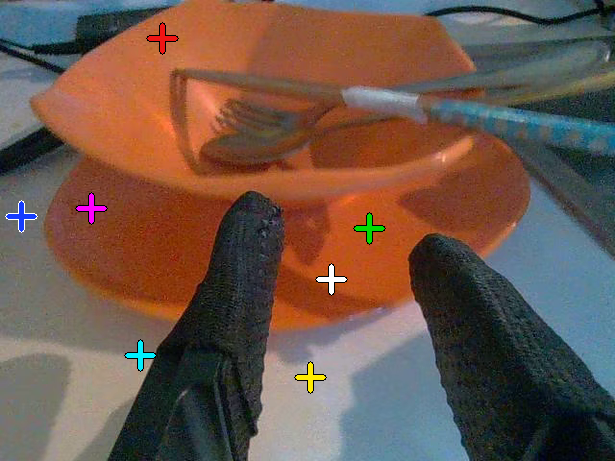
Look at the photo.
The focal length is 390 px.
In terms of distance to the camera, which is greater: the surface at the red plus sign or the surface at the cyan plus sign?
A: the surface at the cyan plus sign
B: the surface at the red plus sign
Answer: B
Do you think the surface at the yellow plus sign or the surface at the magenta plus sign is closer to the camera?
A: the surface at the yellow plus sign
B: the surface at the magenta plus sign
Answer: A
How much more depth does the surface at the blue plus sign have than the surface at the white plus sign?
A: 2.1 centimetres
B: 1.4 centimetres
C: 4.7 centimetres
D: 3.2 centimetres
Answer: D
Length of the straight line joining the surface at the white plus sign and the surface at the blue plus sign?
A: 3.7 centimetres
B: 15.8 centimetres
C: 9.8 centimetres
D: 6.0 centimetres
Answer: B
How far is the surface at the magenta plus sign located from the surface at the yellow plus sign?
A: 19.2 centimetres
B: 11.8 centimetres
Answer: B
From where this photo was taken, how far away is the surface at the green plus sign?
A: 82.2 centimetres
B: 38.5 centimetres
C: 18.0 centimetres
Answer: C
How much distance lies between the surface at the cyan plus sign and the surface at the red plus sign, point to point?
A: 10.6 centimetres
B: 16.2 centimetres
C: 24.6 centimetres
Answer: B
